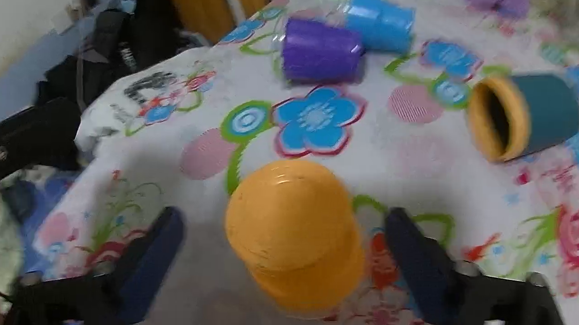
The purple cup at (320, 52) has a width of 72 mm.
